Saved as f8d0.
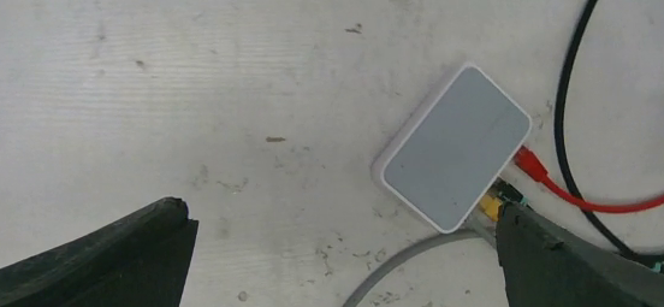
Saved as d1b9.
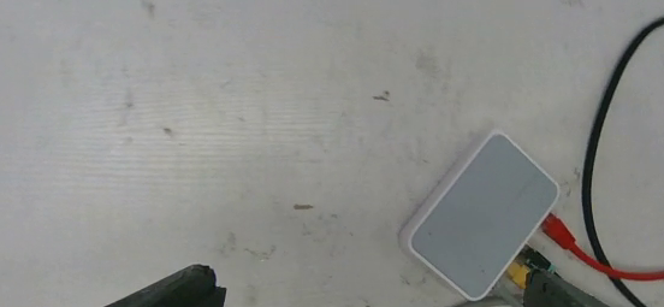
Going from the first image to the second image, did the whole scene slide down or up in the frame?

down

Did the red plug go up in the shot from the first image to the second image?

no

